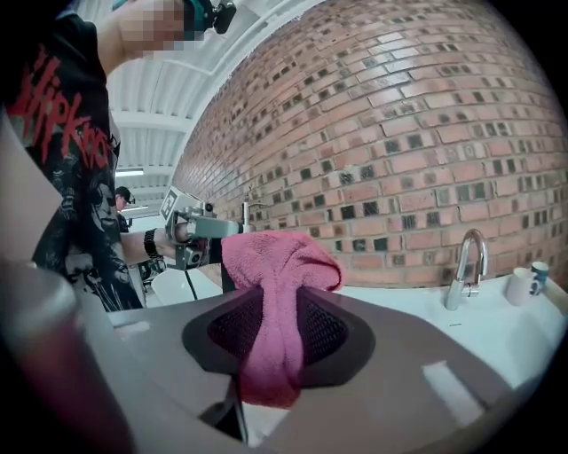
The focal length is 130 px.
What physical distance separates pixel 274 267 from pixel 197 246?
203 millimetres

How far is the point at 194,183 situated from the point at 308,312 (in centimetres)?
174.4

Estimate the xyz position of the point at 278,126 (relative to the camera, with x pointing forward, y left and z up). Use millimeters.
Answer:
(574, 21, 469)

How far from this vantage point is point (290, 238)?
0.383 feet

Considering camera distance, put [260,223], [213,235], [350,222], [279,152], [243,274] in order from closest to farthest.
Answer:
[243,274], [213,235], [350,222], [279,152], [260,223]

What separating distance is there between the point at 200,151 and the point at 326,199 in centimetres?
142.8

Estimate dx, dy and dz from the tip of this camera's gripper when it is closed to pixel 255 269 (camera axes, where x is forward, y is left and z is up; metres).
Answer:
(0.001, 0.016, 0.013)

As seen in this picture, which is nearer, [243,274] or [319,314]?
[319,314]

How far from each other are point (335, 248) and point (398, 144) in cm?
43.1

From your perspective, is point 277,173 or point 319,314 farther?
point 277,173

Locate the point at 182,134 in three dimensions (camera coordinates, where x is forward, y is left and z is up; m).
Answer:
(1.728, 1.718, 1.505)

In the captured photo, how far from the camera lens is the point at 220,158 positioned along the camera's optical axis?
0.94 meters

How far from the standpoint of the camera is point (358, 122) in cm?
36.6

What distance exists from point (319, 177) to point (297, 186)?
0.11 m

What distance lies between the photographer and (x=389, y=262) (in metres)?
0.38

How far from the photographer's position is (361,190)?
1.348ft

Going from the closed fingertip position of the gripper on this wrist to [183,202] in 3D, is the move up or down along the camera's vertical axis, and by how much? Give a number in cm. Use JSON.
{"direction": "up", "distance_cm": 8.8}

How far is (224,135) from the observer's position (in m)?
0.87

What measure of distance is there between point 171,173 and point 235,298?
11.922ft

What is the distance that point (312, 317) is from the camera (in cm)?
8.0

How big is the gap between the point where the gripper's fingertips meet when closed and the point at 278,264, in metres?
0.02

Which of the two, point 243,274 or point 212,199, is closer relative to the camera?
point 243,274

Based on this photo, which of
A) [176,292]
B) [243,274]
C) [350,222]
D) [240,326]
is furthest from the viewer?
[176,292]

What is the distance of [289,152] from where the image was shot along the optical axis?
56.1 cm

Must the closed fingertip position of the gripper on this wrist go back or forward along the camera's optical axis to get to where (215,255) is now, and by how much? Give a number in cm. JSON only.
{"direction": "forward", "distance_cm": 15.7}

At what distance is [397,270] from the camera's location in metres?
0.36

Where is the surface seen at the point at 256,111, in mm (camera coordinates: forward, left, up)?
(641, 149, 645)
